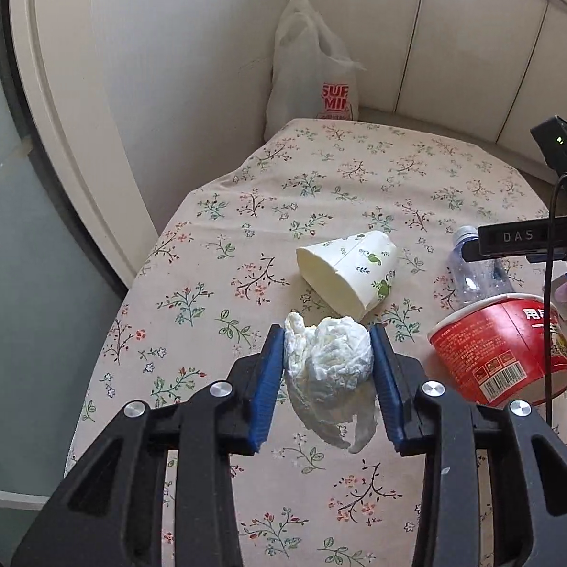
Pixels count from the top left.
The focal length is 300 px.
Which way should a wrist camera swing, right or left, to re-center its view from the red noodle cup at (488, 343) to the white tissue?
Left.
Suppose a leash fixed at the camera lets a toy go as far as the white paper cup at (352, 272) at most. Could the toy get to the white tissue?
Yes.
In a Cartesian frame with y pointing up over the image, would subtracting the y of the white paper cup at (352, 272) from the y of the white tissue give a negative or positive number?
Negative.
Which of the red noodle cup at (488, 343) or the white tissue would come nearer the other if slid leftward in the camera's view?
The red noodle cup.
Working up from the photo's lower edge, would the white paper cup at (352, 272) be met later than the white tissue?
Yes.
